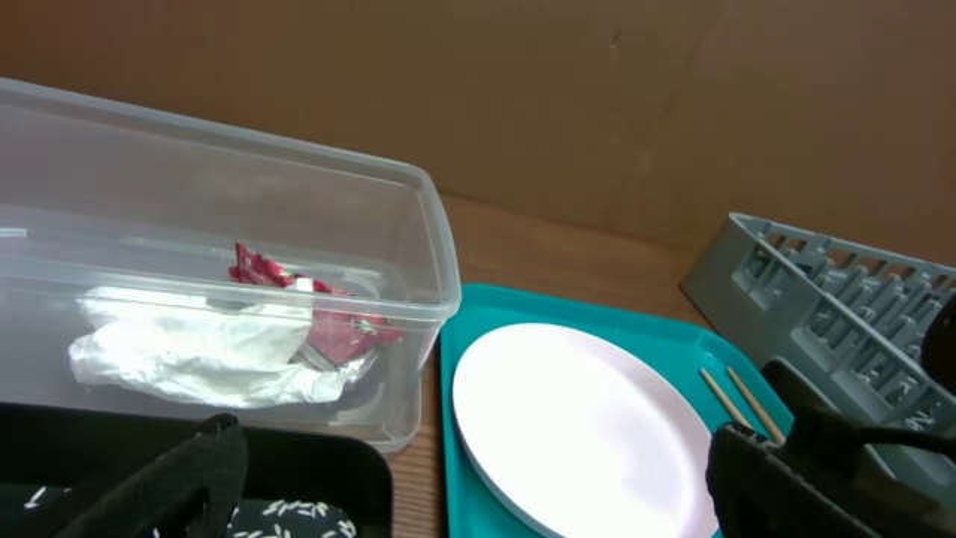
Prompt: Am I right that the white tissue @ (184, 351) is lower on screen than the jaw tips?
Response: no

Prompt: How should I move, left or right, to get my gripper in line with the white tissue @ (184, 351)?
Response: left

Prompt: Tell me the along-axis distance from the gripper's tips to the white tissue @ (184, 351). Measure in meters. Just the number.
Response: 0.132

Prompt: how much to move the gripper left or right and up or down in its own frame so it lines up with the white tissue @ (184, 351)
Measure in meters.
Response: left 0.151 / down 0.074

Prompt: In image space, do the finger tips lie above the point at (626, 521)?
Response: yes

